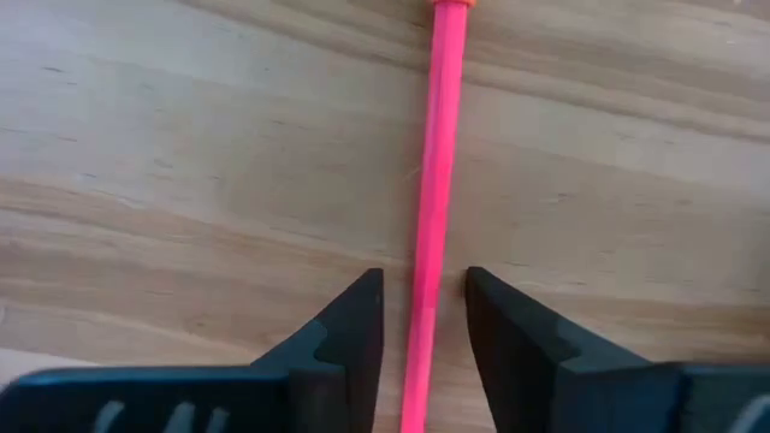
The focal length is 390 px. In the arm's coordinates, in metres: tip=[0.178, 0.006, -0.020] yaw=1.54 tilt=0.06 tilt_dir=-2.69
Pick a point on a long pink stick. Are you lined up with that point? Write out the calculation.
Long pink stick: at (437, 200)
Going straight down, the gripper lands at: (430, 283)
Offset right in the image: about 0.000 m
Offset up in the image: about 0.026 m
Image right, in the arm's axes = (cos(yaw), sin(yaw)) = (cos(1.54), sin(1.54)) = (0.031, 1.000)
Image up, in the arm's axes = (-sin(yaw), cos(yaw)) = (-1.000, 0.031)
Move = offset right * image right + offset up * image up = 0.000 * (0.031, 1.000) + 0.026 * (-1.000, 0.031) = (-0.026, 0.001) m
Target = tip + move = (0.178, 0.006) + (-0.026, 0.001) = (0.152, 0.007) m
Distance to move = sqrt((-0.026)^2 + 0.001^2) = 0.026 m
Lined up (within 0.02 m)? 0.026 >= 0.02, so no
